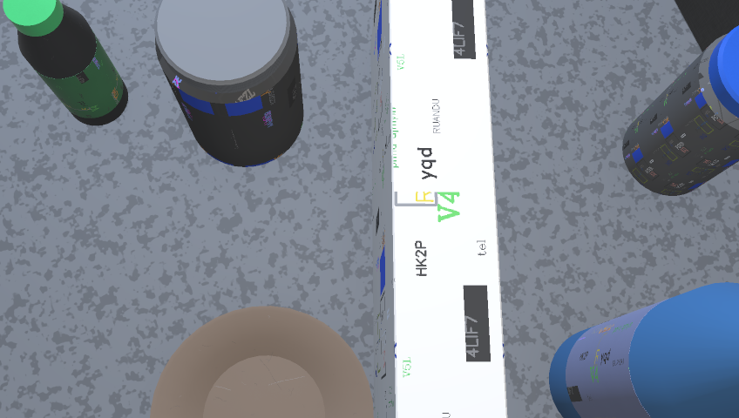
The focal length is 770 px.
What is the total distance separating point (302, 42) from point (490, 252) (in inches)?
11.53

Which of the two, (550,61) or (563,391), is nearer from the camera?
(563,391)

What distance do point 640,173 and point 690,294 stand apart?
0.213m

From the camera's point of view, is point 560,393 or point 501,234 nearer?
point 560,393

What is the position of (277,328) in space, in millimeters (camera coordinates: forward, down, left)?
(526, 82, 63)

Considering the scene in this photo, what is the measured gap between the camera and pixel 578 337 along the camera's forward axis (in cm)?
51.3

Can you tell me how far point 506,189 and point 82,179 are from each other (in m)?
0.311

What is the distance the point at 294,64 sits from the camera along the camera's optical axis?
1.536 ft

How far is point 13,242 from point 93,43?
0.159 meters

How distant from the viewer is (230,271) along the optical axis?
0.548 m

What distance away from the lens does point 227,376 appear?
525 millimetres

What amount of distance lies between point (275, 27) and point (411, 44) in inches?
3.51

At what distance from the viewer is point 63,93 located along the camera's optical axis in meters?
0.517

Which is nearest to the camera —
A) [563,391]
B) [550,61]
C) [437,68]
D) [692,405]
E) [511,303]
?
[692,405]

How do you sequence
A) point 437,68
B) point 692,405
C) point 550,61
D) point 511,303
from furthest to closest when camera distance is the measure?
point 550,61
point 511,303
point 437,68
point 692,405

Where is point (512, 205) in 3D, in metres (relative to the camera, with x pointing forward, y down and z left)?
(0.572, -0.003, -0.106)

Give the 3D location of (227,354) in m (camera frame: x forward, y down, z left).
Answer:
(0.524, 0.099, 0.097)

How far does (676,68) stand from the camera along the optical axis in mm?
609

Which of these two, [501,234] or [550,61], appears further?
[550,61]

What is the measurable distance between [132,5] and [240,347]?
0.280m

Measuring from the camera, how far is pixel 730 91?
0.438 metres

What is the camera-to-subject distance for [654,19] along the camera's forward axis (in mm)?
619

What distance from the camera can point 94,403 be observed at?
20.47 inches
